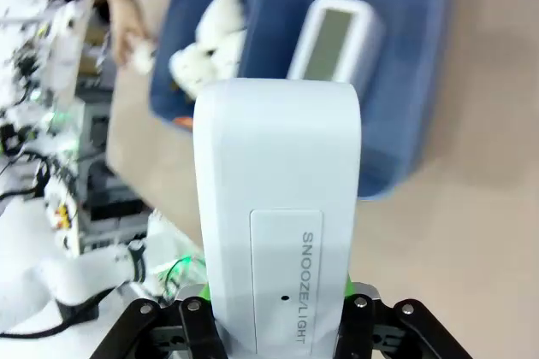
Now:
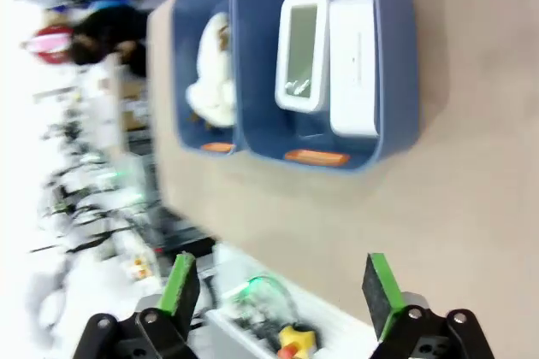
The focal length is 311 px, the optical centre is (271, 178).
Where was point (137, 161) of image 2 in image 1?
[83, 109]
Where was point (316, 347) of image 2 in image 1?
hidden
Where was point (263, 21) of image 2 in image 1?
[285, 10]
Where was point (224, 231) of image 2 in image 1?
[168, 208]
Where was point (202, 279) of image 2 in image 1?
[130, 250]
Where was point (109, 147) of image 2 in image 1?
[60, 89]
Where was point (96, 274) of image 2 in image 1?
[16, 216]
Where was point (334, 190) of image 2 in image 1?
hidden
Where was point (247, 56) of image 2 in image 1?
[260, 41]
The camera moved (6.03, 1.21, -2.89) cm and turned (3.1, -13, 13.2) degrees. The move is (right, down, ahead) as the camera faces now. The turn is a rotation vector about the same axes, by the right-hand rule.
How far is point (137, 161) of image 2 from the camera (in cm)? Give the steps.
Same point in image 1: (83, 109)
Lens distortion: too large to triangulate
Estimated depth ≈ 172.0 cm
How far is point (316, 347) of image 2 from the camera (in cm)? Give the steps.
Same point in image 1: hidden, so can't triangulate
Estimated depth ≈ 72.1 cm
